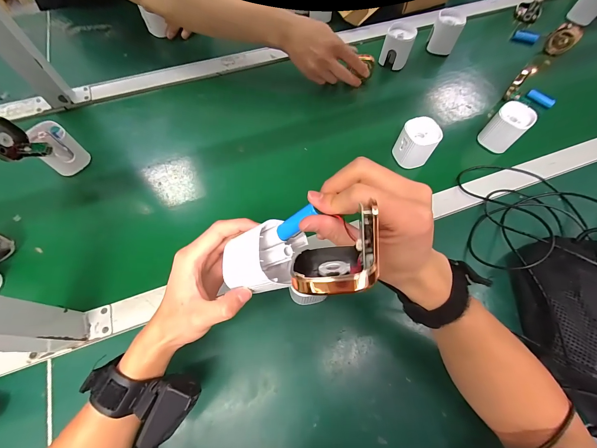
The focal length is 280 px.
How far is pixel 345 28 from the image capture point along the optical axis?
654mm

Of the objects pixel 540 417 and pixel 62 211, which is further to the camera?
pixel 62 211

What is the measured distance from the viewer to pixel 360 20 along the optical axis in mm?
648

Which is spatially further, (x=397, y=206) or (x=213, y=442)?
(x=213, y=442)

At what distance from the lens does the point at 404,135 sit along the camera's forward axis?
455 millimetres

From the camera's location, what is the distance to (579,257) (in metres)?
0.340

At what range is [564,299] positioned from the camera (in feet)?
1.113

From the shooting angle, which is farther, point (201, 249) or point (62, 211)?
point (62, 211)

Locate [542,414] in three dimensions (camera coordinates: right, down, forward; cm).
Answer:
(22.2, 17.4, 25.3)

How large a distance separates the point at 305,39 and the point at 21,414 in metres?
0.660

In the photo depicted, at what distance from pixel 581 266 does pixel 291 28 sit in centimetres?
55.3

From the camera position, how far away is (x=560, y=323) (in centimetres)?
32.7

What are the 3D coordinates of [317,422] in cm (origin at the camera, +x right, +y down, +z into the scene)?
(2.3, 23.2, 32.5)

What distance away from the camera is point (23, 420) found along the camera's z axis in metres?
0.322

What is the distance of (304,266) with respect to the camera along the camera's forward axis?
7.85 inches

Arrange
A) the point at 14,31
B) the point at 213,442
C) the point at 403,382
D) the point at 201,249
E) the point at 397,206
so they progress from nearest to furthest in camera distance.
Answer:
the point at 397,206
the point at 201,249
the point at 213,442
the point at 403,382
the point at 14,31

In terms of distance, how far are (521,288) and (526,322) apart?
44 mm

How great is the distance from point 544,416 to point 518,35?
0.802 m

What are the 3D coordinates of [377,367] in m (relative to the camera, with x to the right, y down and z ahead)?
(0.100, 0.182, 0.352)

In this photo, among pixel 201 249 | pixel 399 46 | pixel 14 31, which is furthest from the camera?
pixel 399 46

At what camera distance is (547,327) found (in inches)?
13.30

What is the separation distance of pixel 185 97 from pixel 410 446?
0.659 m

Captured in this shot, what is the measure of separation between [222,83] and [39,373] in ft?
1.802
